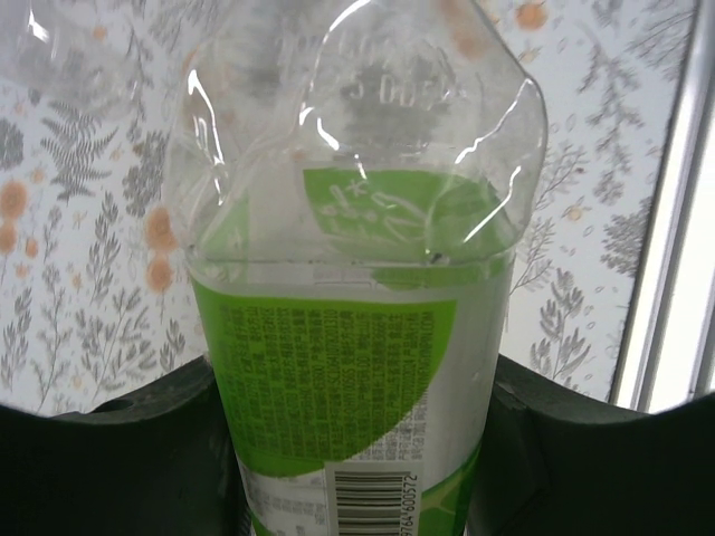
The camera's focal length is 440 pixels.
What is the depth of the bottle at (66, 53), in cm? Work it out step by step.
Actual span ≈ 7.4 cm
Opposite edges: (49, 94), (78, 26)
Span in pixels = √((78 − 49)² + (94 − 26)²) = 74 px
Depth = focal length × actual span ÷ span in pixels = 440 × 7.4 ÷ 74 = 44.0 cm
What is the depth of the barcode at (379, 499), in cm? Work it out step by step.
Actual span ≈ 1.6 cm
Opposite edges: (331, 499), (419, 499)
Span in pixels = 419 − 331 = 88 px
Depth = focal length × actual span ÷ span in pixels = 440 × 1.6 ÷ 88 = 8.0 cm
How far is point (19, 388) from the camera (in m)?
0.442
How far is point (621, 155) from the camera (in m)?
0.293
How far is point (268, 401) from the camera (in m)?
0.072
